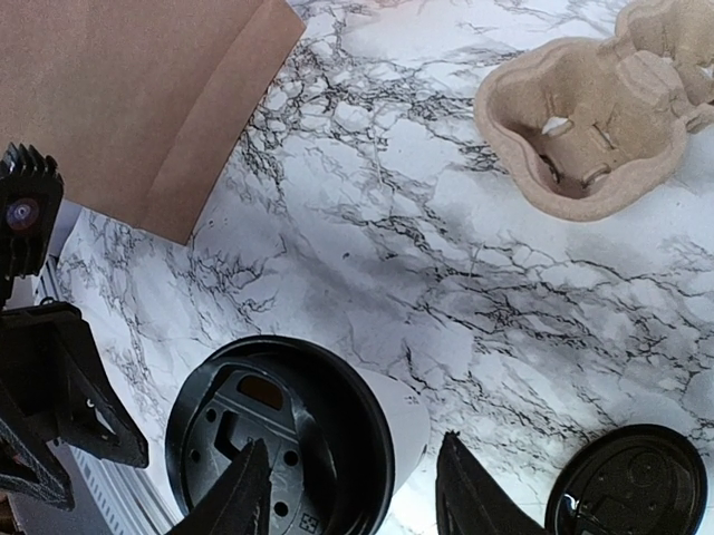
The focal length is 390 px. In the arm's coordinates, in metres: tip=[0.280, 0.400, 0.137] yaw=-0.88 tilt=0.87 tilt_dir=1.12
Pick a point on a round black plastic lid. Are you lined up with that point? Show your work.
Round black plastic lid: pixel (636, 482)
Going straight down, the gripper lands at: (360, 456)
Offset right in the picture ≈ 0.107 m
Offset up in the picture ≈ -0.047 m
Picture right, in the arm's axes = (cos(yaw), sin(yaw)) = (cos(-0.88), sin(-0.88)) = (0.637, -0.771)
Picture up, in the arm's axes = (-sin(yaw), cos(yaw)) = (0.771, 0.637)
Move = offset right × picture right + offset up × picture up = 0.107 × (0.637, -0.771) + (-0.047) × (0.771, 0.637) = (0.032, -0.112) m
New position = tip + move = (0.280, 0.400) + (0.032, -0.112) = (0.312, 0.288) m
Length of the move = √(0.032² + (-0.112)²) = 0.116 m
Lined up (within 0.02 m)? 0.116 ≥ 0.02, so no
